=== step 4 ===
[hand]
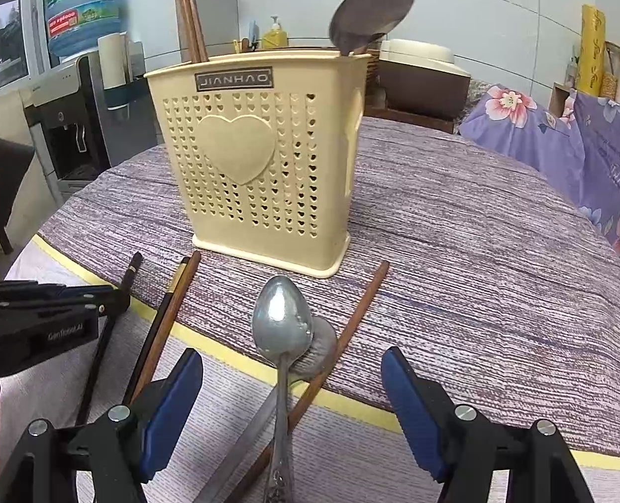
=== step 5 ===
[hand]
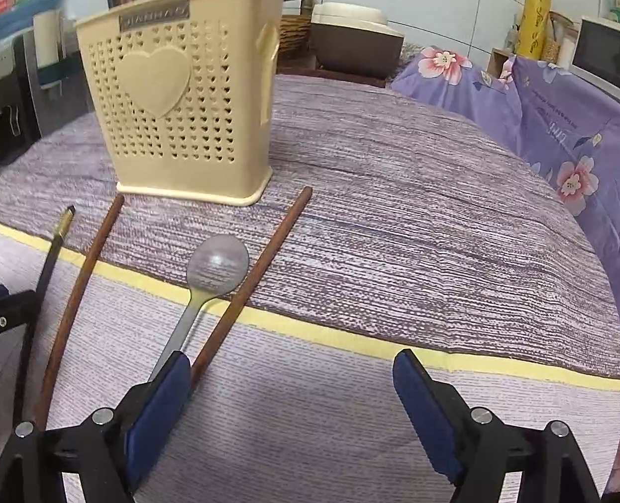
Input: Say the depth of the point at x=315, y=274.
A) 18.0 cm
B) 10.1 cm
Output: A) 18.0 cm
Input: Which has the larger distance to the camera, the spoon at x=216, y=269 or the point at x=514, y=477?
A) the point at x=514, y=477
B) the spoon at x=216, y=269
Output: B) the spoon at x=216, y=269
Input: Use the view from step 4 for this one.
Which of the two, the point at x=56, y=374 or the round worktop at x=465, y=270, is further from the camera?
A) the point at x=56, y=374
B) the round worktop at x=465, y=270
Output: B) the round worktop at x=465, y=270
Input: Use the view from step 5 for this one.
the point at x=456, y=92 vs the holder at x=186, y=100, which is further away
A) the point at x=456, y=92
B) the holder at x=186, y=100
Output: A) the point at x=456, y=92
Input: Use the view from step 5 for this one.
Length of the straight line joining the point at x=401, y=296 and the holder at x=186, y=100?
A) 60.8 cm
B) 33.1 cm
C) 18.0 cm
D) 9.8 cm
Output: C) 18.0 cm
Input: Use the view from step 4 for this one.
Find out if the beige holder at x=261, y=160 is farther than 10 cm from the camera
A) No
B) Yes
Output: B) Yes
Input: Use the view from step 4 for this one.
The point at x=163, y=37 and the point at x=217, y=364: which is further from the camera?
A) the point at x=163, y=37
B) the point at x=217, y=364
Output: A) the point at x=163, y=37
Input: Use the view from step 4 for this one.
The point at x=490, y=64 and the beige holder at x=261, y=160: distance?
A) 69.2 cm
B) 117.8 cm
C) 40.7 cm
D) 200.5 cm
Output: B) 117.8 cm
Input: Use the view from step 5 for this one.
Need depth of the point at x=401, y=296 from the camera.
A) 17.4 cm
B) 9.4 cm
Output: A) 17.4 cm
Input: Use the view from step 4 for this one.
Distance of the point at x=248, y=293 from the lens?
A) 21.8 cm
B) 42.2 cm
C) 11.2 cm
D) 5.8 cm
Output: A) 21.8 cm
